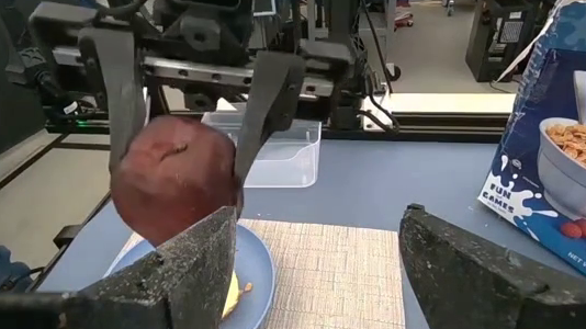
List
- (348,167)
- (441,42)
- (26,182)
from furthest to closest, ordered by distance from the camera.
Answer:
1. (441,42)
2. (26,182)
3. (348,167)

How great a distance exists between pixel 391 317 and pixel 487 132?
1.246 ft

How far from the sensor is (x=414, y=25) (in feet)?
12.00

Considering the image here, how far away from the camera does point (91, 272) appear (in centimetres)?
44.1

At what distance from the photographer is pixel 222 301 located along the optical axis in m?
0.09

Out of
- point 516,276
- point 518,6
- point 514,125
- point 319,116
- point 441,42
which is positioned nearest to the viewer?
point 516,276

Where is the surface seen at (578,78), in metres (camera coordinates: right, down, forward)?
(0.274, -0.083, 0.342)

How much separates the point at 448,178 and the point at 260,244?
0.30 meters

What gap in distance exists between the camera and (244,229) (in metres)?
0.43

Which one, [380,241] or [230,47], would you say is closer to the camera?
[230,47]

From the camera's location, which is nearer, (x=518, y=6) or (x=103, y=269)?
(x=103, y=269)

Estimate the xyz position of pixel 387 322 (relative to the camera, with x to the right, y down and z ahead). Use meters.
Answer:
(0.097, 0.162, 0.365)

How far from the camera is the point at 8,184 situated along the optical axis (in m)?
2.05

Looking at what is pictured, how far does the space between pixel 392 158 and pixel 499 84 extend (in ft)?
7.85

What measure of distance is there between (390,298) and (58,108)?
71.7cm

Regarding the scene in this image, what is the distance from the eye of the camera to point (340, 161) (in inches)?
23.22

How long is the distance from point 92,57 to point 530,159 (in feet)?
1.45

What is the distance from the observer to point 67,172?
6.905ft

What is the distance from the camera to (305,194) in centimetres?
53.0

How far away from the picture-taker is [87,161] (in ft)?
7.18

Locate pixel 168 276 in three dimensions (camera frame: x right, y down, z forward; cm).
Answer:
(-2.2, 2.0, 6.2)

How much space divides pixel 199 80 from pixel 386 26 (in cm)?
276.0

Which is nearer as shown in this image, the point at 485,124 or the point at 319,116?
the point at 319,116
